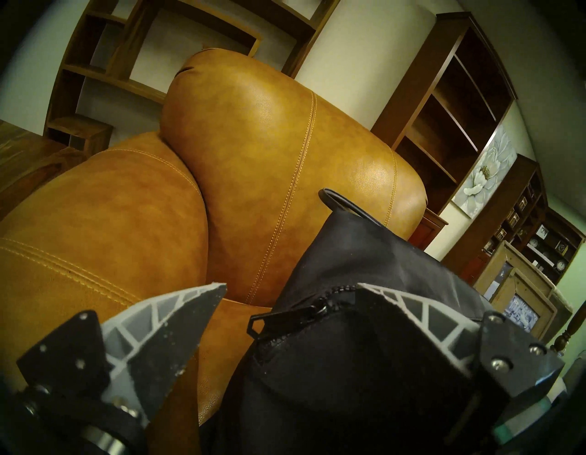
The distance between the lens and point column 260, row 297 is 46.2 centimeters.
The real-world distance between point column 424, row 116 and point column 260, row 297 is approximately 195.1 centimeters.
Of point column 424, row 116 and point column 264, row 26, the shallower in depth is point column 264, row 26.
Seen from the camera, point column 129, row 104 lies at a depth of 113.4 centimeters.
